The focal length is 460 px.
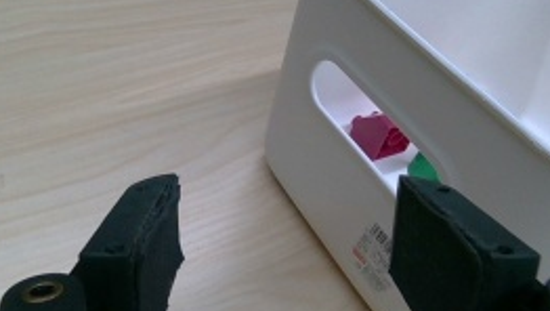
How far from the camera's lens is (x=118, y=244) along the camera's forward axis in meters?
0.072

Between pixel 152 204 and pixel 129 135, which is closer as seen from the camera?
pixel 152 204

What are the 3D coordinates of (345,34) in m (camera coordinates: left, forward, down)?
(-0.029, 0.196, -0.050)

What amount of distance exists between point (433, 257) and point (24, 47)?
13.56 inches

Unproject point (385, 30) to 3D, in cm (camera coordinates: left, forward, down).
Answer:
(-4.1, 17.7, -4.6)

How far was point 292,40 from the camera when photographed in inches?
9.14

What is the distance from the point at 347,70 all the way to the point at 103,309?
0.156 meters

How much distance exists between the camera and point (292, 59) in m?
0.236

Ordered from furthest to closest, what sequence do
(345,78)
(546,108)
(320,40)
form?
(546,108) > (345,78) > (320,40)

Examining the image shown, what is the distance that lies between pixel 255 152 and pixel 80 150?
11.4cm

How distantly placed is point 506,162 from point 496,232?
8.1 cm

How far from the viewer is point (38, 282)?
0.220ft

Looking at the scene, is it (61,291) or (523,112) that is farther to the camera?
(523,112)

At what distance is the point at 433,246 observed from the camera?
87mm

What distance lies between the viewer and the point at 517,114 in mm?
396

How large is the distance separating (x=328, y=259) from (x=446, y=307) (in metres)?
0.193

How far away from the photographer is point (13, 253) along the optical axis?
0.231 m

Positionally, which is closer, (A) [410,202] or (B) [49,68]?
(A) [410,202]

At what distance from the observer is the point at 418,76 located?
0.169 meters

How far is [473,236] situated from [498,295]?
0.033 ft

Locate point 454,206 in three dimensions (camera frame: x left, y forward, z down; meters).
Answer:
(-0.034, 0.089, 0.010)

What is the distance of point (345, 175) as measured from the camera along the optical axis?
8.84 inches

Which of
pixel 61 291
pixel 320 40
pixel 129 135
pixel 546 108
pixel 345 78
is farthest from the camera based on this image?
pixel 546 108
